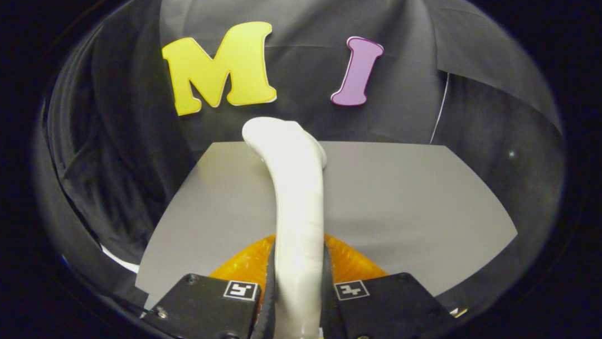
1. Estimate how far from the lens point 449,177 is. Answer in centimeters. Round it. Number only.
22
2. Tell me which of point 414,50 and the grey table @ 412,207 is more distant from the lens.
point 414,50
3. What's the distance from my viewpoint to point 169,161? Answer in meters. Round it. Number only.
0.19
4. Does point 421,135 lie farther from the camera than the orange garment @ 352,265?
yes
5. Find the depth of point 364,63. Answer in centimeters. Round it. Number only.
47
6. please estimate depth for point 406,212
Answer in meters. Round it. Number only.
0.17
